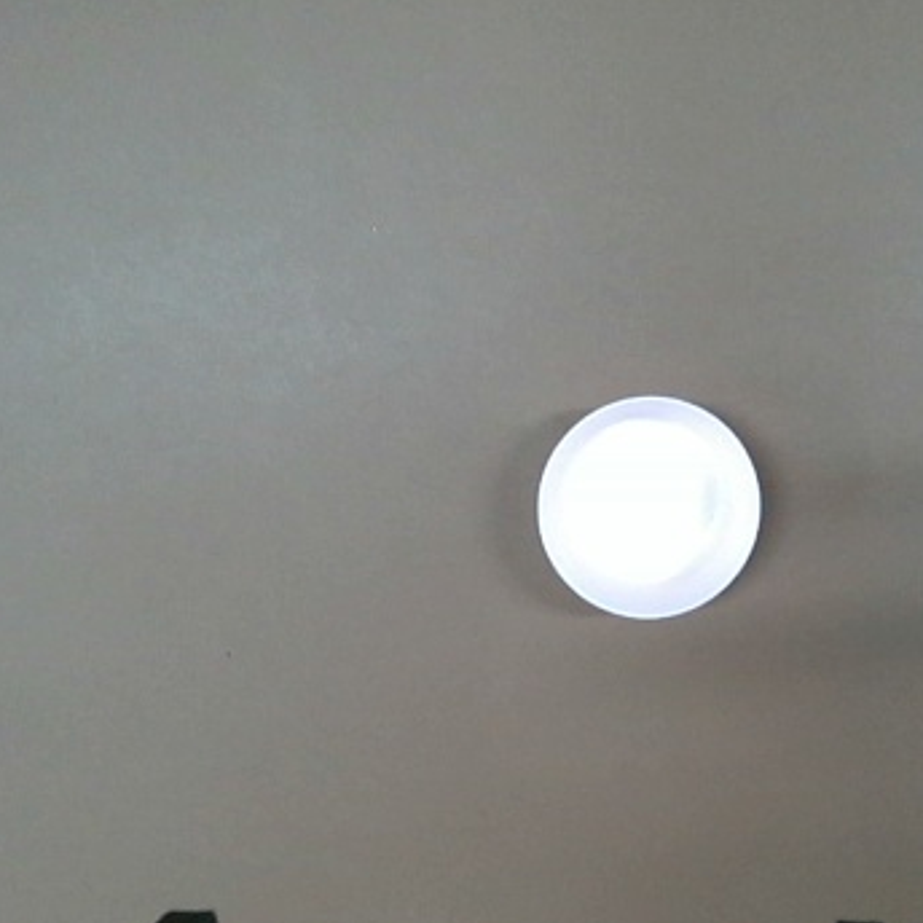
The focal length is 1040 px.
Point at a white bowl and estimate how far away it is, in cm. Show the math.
Location: (650, 508)
Edges: (537, 508), (763, 508)
Size in the image = 763 - 537 = 226 px
Actual size: about 12.6 cm
Depth = focal length * actual size / size in the image = 1040 * 12.6 / 226 = 58.0 cm
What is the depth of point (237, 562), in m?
0.598
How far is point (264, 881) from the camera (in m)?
0.635
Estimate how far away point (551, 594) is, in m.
0.606
